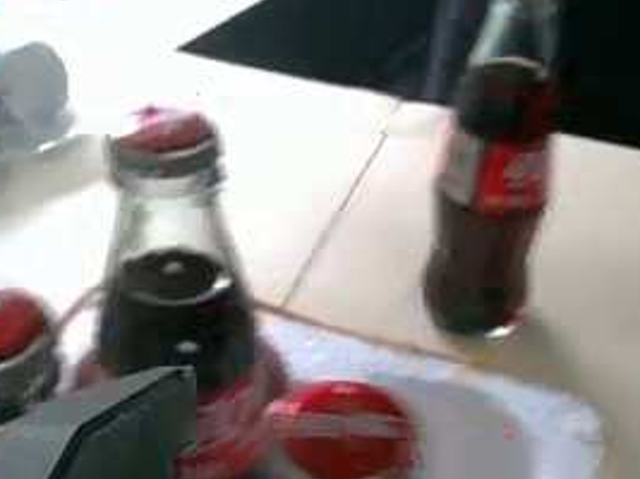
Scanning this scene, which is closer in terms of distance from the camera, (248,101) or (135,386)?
(135,386)

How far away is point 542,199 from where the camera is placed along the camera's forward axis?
0.42m

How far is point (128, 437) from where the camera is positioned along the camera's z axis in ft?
0.27

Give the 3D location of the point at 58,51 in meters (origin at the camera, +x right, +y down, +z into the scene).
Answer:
(-0.155, -0.112, 0.604)

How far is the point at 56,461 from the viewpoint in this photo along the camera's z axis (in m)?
0.07

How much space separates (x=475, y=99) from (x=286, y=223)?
0.16m

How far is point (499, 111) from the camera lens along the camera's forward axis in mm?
410

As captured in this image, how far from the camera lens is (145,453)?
0.286ft

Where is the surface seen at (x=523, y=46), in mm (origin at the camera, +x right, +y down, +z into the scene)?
(88, -83, 409)

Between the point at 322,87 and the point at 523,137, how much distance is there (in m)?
0.31

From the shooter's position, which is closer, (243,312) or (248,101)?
(243,312)

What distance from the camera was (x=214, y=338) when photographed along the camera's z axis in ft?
0.83

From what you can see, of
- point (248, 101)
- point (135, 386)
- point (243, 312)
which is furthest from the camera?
point (248, 101)

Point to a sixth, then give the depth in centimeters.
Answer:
(487, 159), 41.8 centimeters

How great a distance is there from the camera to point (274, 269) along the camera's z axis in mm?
497

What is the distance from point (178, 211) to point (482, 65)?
0.685 ft

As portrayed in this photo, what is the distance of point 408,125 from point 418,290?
204 millimetres

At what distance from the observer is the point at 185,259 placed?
25.0 cm
